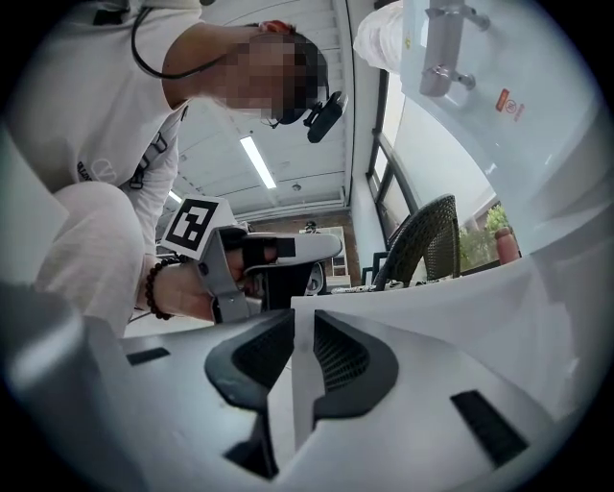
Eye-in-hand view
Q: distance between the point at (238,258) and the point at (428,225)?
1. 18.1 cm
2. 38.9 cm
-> 2
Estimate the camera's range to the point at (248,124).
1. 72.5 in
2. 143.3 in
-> 1
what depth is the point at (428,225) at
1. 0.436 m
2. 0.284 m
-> 2
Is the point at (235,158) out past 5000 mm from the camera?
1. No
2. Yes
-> 1
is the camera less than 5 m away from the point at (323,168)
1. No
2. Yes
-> 2
